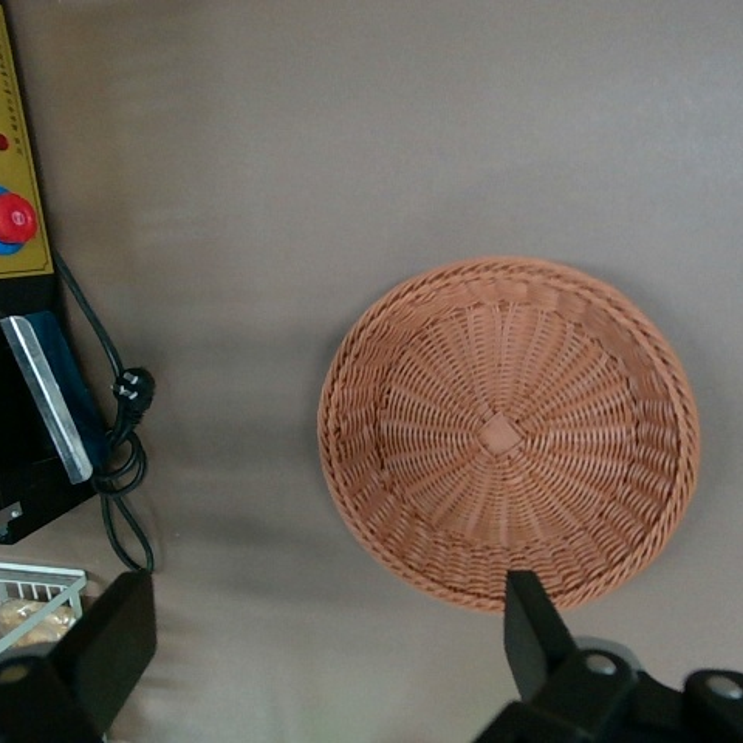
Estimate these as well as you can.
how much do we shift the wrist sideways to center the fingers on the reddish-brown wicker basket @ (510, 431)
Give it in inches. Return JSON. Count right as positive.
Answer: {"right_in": 4.4}
